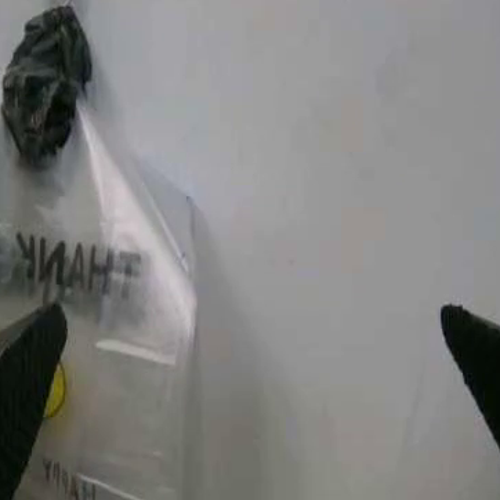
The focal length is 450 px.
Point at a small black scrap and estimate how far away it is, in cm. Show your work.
Pixel: (47, 75)
Edge pixels: (6, 69), (78, 96)
Size in pixels = sqrt((78 - 6)^2 + (96 - 69)^2) = 77 px
Physical size: about 6.9 cm
Distance = focal length * physical size / size in pixels = 450 * 6.9 / 77 = 40.3 cm
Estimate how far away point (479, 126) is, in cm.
43.8
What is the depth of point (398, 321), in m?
0.458
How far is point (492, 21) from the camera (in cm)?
42.8
